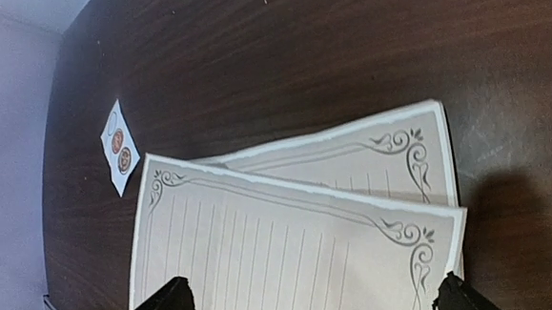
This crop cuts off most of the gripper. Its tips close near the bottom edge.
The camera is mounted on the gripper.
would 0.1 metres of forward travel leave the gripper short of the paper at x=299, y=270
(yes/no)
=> No.
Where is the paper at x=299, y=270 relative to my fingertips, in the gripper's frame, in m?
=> The fingertips will meet the paper at x=299, y=270 after a gripper-frame move of 0.008 metres to the left, 0.076 metres down and 0.079 metres forward.
